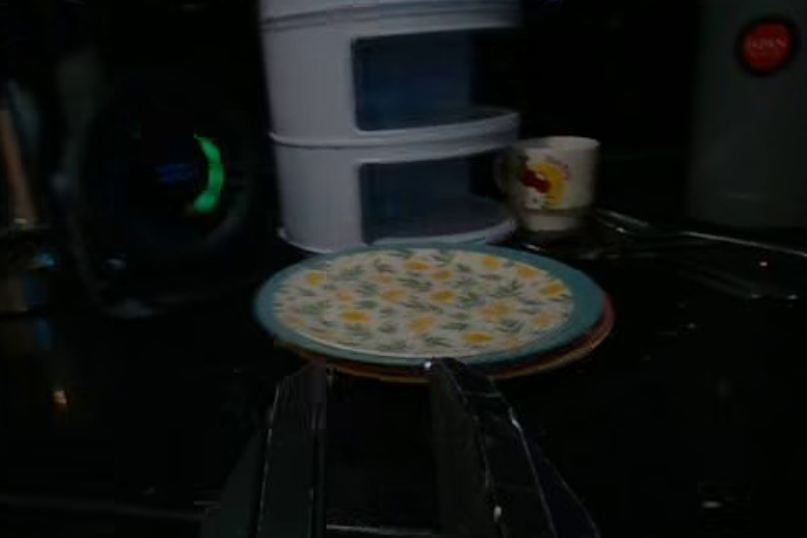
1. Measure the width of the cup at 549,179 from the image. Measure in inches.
3.3
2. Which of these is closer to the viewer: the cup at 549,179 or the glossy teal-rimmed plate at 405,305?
glossy teal-rimmed plate
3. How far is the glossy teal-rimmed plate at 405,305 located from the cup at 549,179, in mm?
271
